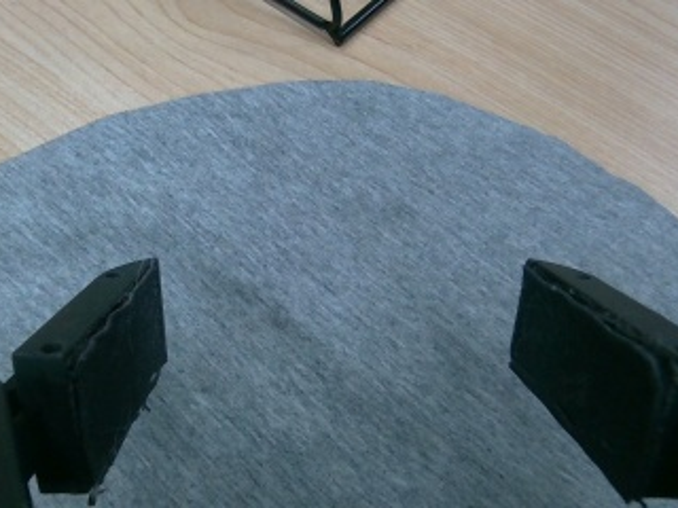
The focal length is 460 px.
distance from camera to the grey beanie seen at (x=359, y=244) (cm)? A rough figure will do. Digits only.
13
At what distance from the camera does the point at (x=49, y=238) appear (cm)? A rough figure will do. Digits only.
11
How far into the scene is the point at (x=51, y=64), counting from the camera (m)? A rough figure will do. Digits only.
0.14
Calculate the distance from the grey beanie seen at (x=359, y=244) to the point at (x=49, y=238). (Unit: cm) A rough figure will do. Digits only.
8
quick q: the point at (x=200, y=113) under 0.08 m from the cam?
No
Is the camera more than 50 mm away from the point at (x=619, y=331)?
Yes
